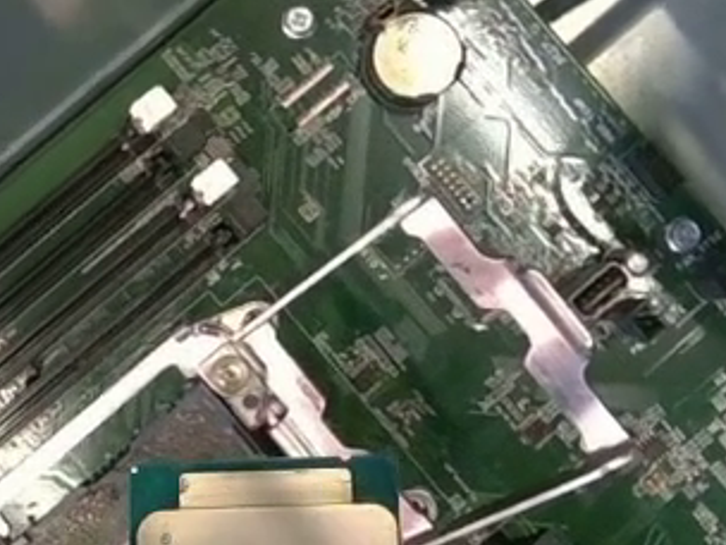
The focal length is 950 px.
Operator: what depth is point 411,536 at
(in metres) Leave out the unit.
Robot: 0.22
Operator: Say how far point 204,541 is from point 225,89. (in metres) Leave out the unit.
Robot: 0.11
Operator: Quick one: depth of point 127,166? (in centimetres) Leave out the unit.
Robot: 21
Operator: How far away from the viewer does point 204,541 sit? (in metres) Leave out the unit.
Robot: 0.15
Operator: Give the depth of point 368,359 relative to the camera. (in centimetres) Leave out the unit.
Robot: 22
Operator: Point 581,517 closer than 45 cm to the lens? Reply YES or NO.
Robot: YES
